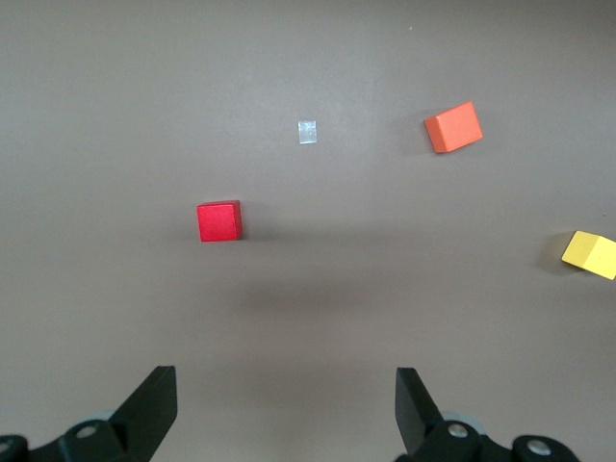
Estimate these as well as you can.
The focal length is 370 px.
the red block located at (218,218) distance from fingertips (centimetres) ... 35.7
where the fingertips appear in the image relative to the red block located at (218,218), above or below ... below
